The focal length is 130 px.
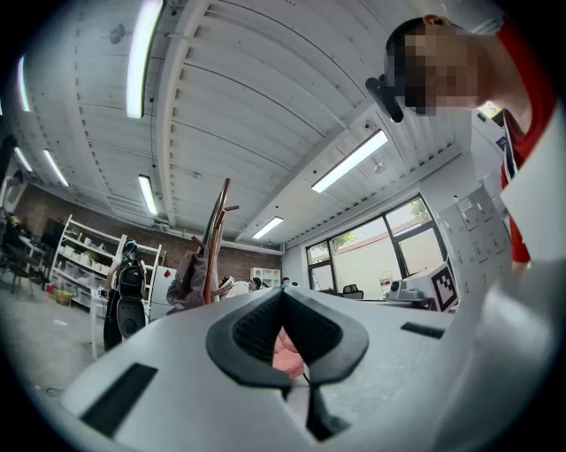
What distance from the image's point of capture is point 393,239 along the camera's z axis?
2.51m

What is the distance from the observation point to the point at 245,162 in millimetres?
1903

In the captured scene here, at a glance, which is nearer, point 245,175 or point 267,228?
point 245,175

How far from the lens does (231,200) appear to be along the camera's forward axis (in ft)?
8.81

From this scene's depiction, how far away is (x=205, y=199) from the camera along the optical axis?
8.488 feet

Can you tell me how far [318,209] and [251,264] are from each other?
2847 mm

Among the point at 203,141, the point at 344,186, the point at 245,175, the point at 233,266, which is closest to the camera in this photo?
the point at 203,141

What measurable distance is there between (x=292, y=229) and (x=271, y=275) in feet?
6.15

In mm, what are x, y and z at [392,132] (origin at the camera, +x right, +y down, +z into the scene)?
(1583, -1343, 1386)

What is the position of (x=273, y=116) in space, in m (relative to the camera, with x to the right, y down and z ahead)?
(-0.114, -1.281, 1.326)

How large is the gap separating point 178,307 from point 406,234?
366.6 cm

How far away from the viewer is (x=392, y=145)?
1.58 meters

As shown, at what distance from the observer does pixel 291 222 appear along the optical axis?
144.21 inches

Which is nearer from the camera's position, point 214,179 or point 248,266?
point 214,179

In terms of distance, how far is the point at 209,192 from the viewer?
2.39m

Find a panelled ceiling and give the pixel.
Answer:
(264, 88)

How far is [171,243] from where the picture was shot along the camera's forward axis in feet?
10.45

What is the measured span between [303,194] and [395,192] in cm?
202.9
